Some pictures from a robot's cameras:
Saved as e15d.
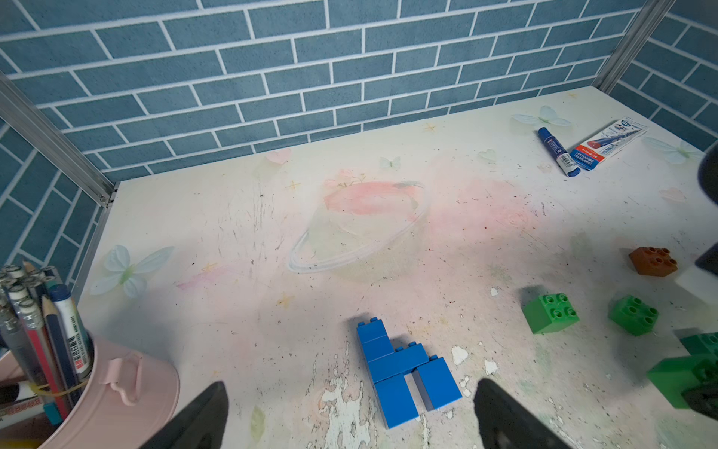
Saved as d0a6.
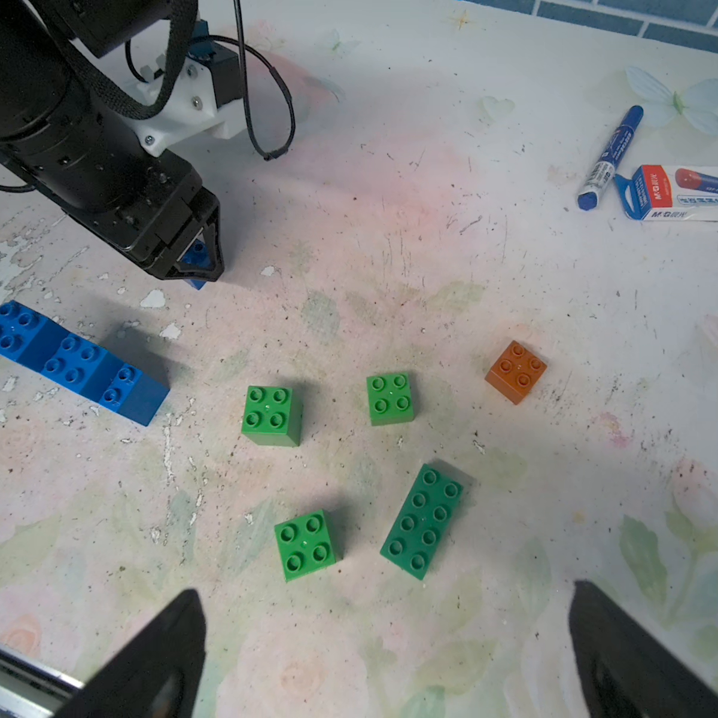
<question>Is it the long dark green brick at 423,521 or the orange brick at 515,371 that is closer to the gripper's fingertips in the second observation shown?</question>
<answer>the long dark green brick</answer>
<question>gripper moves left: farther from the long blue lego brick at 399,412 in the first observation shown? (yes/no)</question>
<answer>yes</answer>
